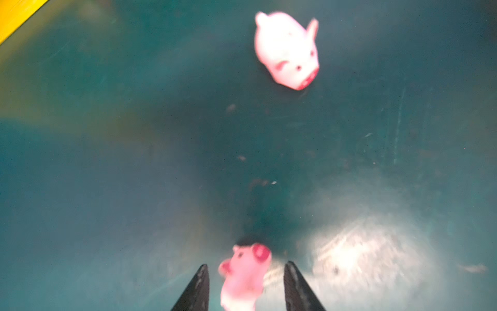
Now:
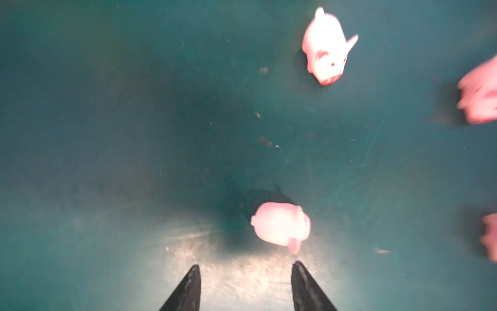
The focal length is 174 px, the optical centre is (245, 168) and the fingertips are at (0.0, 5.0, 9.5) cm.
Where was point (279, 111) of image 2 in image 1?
[262, 143]
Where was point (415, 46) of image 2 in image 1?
out of view
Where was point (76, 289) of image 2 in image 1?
out of view
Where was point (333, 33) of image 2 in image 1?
[286, 30]
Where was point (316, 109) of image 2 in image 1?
[304, 120]
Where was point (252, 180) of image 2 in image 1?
[261, 230]
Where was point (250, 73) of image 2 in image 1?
[218, 119]
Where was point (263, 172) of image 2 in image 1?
[270, 217]
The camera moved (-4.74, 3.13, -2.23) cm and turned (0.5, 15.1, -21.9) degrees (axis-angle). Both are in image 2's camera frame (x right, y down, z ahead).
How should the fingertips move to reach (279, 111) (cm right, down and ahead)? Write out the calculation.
Same point in image 1: (262, 143)
Lens distortion: small
Corrected for the turn = (262, 143) rotated by (-0.5, -15.1, 21.9) degrees = (225, 144)
Disparity in x = 225 − 279 = -54 px
Pixels from centre = 225 − 245 = -20 px
Depth = (focal length × move right − pixels from centre × move ahead) ÷ disparity = (174 × (-4.74) − (-20) × (-2.23)) ÷ (-54) = (-824.76 − 44.6) ÷ (-54) = -869.36 ÷ (-54) = 16.1 cm
Right of the camera ≈ 3.1 cm
Down from the camera ≈ -4.9 cm
Offset = (right, down, depth) − fingertips = (3.1, -4.9, 16.1) − (0.0, 5.0, 9.5) = (3.1, -9.9, 6.6) cm
Between the fingers? no
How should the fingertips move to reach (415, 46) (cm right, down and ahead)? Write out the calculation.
Same point in image 1: out of view, so can't triangulate
Depth ≈ 17.0 cm
Right of the camera ≈ 16.6 cm
Down from the camera ≈ -11.2 cm
Offset = (right, down, depth) − fingertips = (16.6, -11.2, 17.0) − (0.0, 5.0, 9.5) = (16.6, -16.2, 7.5) cm
Between the fingers? no
